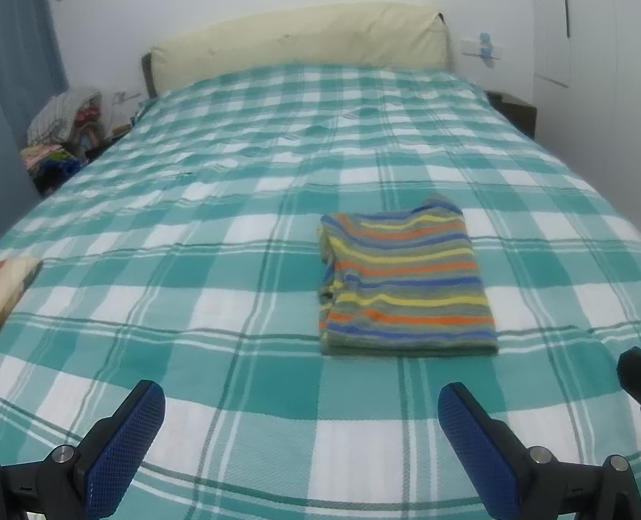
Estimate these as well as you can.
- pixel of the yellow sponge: No yellow sponge visible
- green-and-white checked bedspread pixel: (251, 203)
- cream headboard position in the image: (299, 41)
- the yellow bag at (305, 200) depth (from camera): Not in frame
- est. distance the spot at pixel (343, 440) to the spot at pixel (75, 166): 224 cm
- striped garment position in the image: (402, 286)
